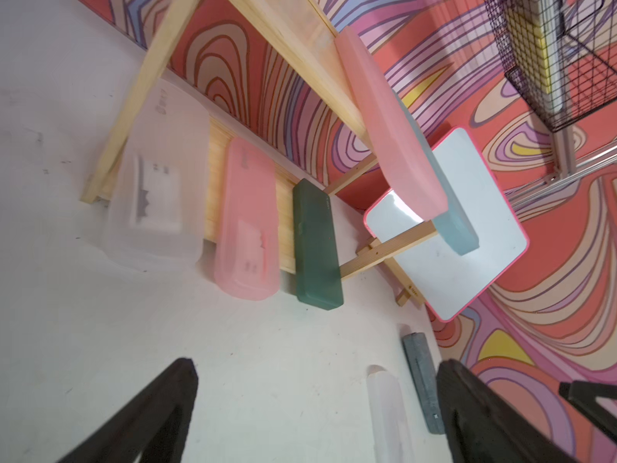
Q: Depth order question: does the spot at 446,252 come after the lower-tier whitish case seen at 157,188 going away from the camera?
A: yep
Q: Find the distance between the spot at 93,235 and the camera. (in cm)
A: 22.8 centimetres
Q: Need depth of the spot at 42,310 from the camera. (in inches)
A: 7.4 inches
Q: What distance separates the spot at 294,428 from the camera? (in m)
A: 0.283 metres
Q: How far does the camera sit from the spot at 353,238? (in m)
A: 0.587 metres
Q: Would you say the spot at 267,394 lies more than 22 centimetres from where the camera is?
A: yep
